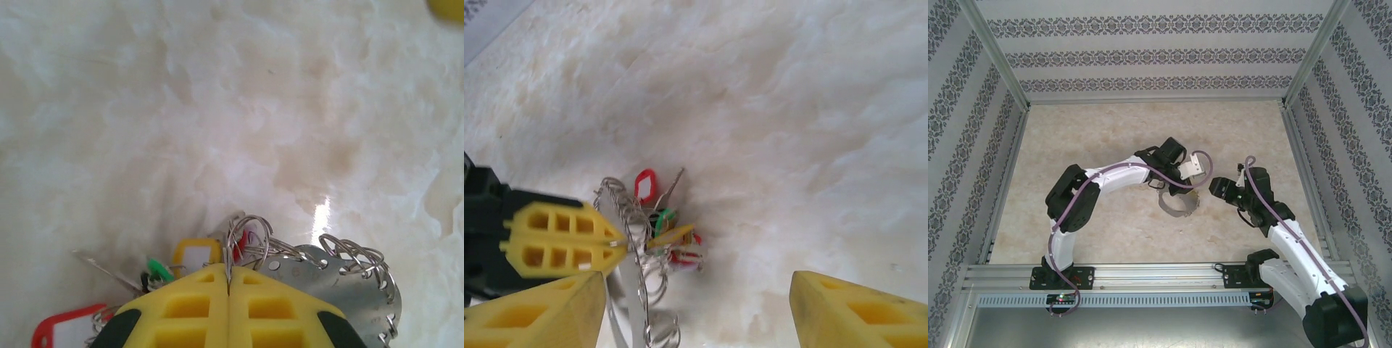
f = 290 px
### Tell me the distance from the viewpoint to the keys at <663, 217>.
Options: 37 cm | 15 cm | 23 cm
23 cm

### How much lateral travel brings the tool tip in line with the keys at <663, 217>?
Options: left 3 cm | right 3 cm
left 3 cm

